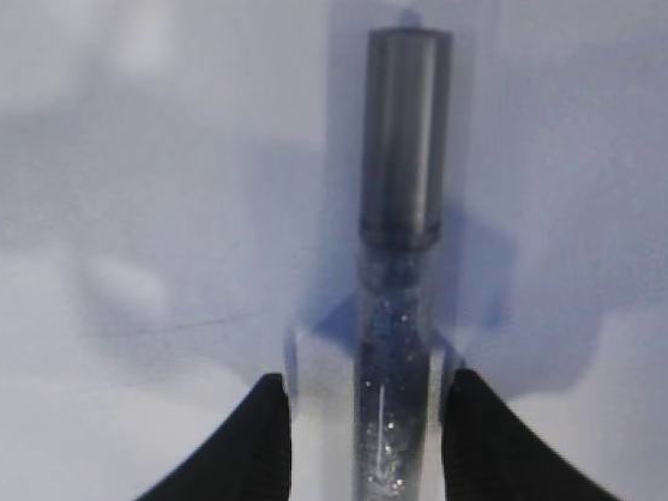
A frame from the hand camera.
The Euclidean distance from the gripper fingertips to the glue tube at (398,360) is 0.6 inches.
